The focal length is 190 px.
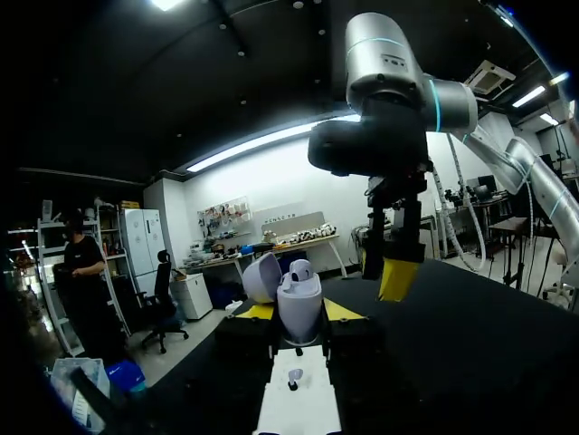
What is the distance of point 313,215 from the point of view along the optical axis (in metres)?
3.08

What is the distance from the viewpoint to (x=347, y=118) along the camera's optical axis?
2.59 metres

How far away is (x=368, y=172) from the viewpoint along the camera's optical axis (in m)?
0.15

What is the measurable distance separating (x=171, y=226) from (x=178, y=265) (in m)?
0.75

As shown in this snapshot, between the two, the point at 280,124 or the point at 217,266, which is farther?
the point at 217,266

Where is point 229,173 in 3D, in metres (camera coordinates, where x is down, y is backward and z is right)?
(-1.043, -3.359, -1.406)

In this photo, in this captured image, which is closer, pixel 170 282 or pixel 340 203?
pixel 170 282

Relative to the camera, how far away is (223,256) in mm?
3028

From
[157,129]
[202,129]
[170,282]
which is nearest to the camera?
[170,282]

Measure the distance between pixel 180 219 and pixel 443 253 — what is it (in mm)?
4773

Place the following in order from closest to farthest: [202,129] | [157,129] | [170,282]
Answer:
[170,282] → [157,129] → [202,129]

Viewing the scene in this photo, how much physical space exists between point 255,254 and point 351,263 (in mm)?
1510

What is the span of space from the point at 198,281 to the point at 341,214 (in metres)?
2.44

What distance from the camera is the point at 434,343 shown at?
0.641 ft

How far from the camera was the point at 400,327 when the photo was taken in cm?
27.5

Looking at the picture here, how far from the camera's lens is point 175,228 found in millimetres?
3058

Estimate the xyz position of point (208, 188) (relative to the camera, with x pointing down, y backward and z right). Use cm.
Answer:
(-78.3, -343.3, -188.5)

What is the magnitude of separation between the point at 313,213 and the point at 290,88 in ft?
7.29

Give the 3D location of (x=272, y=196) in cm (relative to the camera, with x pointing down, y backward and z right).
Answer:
(-54.6, -320.9, -51.6)

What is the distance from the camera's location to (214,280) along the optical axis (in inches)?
122.89

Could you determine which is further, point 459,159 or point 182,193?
point 182,193

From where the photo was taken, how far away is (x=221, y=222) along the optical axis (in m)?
3.34

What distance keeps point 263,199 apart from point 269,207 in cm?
16.6
